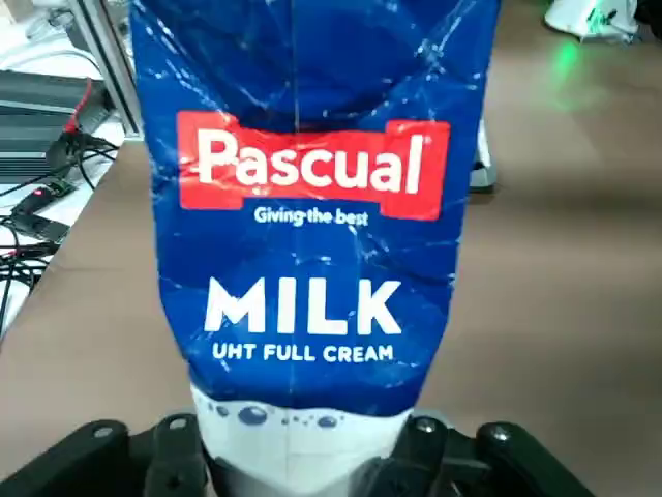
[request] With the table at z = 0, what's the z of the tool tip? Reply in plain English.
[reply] The drop is 29.5 cm.
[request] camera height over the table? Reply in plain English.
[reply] The camera is at 44.9 cm.
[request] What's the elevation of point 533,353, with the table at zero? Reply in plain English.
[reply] Its height is 0.0 cm.
